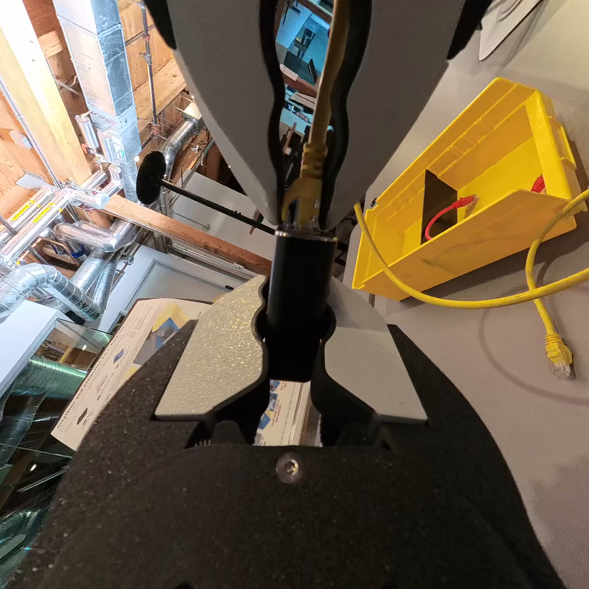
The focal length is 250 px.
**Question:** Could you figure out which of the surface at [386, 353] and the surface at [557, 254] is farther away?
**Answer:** The surface at [557, 254].

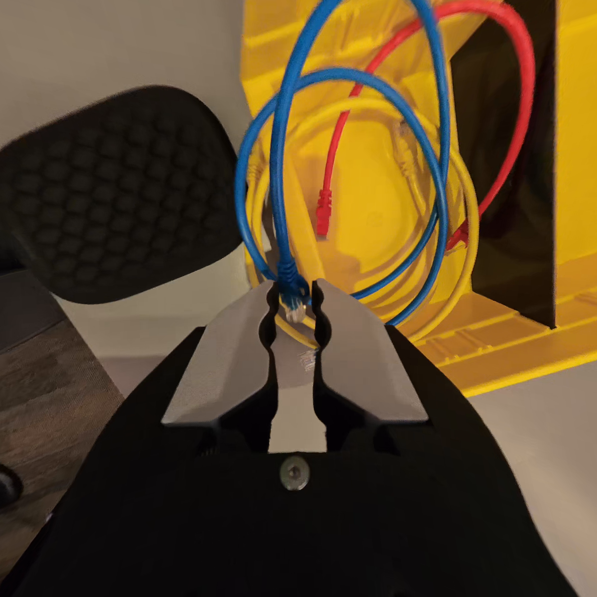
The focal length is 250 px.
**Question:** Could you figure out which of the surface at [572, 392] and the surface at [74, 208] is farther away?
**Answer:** The surface at [572, 392].

